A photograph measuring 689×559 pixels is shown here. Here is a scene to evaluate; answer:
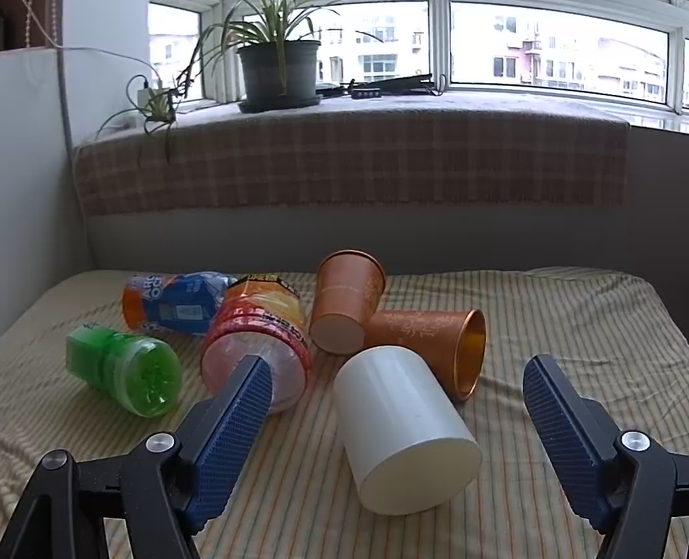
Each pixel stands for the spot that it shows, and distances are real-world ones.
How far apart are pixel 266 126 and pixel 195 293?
0.282 meters

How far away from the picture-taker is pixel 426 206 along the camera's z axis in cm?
55.3

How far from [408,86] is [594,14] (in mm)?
812

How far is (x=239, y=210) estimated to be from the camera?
599mm

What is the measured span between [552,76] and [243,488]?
1.387 metres

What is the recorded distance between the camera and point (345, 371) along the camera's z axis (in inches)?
10.37

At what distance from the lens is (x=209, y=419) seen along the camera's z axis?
76 millimetres

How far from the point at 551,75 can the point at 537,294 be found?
1.068m

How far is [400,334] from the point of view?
0.306 metres

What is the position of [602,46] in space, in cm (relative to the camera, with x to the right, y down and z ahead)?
(84.9, -78.7, 99.3)

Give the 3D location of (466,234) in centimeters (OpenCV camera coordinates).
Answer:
(17.5, -6.4, 56.1)

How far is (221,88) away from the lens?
1.194 m

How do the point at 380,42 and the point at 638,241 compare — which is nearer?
the point at 638,241

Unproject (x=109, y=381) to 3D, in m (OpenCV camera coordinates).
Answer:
(-0.191, 0.084, 0.281)

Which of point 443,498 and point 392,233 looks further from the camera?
point 392,233

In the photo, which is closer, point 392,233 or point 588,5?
point 392,233

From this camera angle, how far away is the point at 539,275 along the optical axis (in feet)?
1.456

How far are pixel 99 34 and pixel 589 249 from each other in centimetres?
99.0

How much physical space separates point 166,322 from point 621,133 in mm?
632

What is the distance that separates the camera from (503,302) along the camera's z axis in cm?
41.5

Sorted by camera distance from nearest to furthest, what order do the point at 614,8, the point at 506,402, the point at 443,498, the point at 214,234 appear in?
1. the point at 443,498
2. the point at 506,402
3. the point at 214,234
4. the point at 614,8

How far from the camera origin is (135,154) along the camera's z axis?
58.4 cm

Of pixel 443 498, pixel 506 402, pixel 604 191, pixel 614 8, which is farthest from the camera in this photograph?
pixel 614 8
